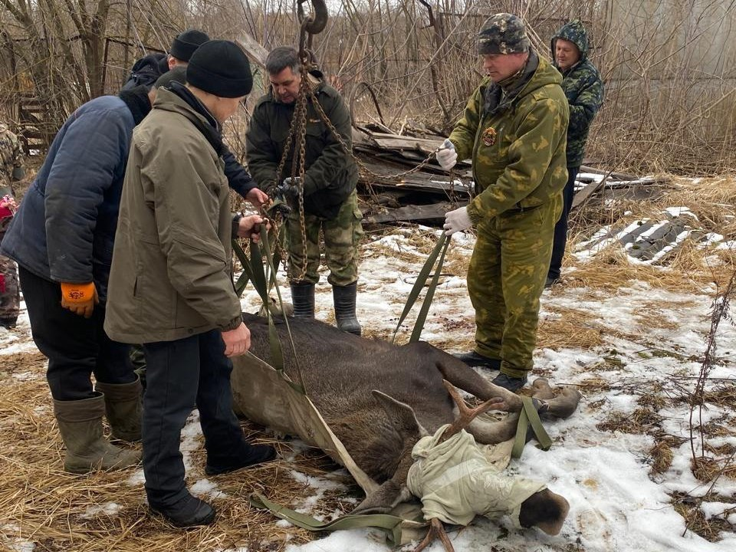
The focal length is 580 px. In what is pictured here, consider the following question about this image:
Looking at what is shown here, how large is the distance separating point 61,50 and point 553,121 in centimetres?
1139

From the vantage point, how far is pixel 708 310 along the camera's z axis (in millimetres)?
5289

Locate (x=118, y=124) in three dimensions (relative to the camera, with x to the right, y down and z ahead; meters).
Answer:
(-1.26, -0.76, 2.93)

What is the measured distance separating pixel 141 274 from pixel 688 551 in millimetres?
2609

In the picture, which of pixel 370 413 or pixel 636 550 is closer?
pixel 636 550

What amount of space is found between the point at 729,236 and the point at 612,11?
13.0ft

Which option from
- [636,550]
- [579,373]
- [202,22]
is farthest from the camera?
[202,22]

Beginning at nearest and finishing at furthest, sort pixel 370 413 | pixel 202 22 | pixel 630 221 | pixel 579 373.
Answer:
pixel 370 413 < pixel 579 373 < pixel 630 221 < pixel 202 22

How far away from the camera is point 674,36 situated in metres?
9.99

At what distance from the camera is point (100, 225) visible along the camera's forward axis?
308 cm

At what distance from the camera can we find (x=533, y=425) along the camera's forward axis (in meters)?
3.32

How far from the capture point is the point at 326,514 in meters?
2.96

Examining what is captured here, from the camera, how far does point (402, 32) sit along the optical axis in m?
11.5

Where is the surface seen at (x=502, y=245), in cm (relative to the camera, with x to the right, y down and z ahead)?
(89, -20, 385)

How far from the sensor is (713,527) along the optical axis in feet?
8.66

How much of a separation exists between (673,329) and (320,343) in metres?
3.10

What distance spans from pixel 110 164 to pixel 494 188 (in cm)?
214

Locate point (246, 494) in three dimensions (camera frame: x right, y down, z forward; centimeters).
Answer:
(-65, 118, 314)

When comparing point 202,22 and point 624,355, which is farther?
point 202,22

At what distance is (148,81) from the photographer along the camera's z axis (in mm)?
3264

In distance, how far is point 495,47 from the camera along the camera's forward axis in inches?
135

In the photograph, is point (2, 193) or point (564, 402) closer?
point (564, 402)

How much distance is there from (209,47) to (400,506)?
2.26 meters
